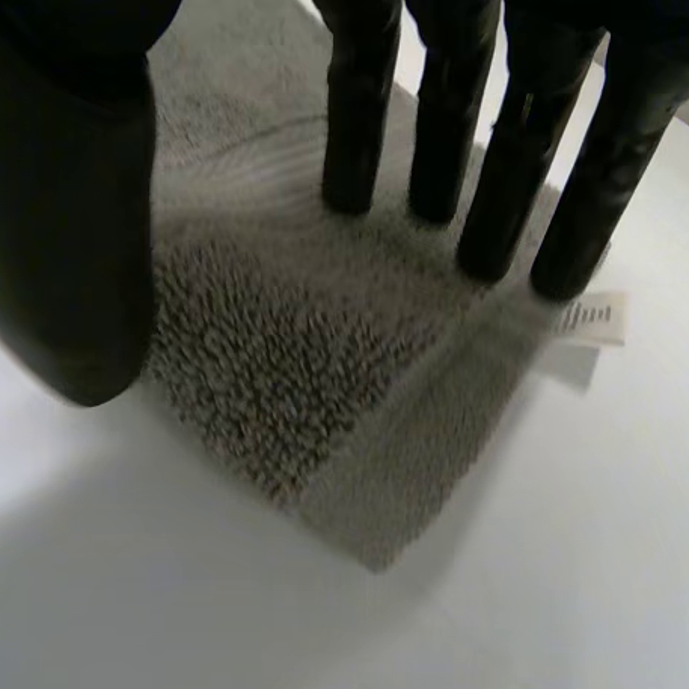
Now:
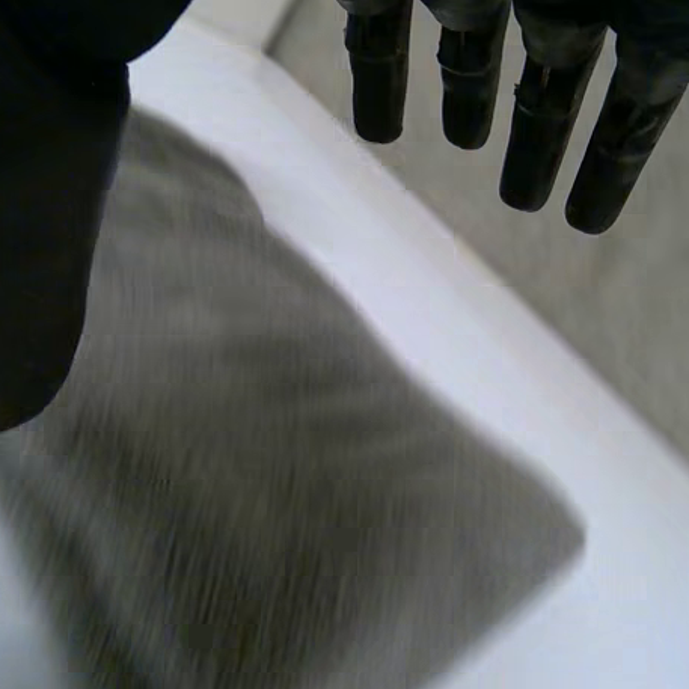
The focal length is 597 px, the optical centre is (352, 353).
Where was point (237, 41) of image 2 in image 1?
out of view
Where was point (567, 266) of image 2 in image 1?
out of view
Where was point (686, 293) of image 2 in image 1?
out of view
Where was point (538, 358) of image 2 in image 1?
out of view
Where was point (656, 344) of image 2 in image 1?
out of view
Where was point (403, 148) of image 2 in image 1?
out of view
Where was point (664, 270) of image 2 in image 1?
out of view
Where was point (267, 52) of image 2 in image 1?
out of view
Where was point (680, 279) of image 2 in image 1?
out of view
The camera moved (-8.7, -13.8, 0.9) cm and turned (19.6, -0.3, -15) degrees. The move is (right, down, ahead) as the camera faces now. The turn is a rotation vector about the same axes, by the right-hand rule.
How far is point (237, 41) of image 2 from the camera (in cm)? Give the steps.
In image 1: out of view, so can't triangulate
Depth by eye ~ 86.7 cm
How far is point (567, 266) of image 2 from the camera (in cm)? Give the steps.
In image 1: out of view, so can't triangulate
Depth by eye ~ 65.2 cm
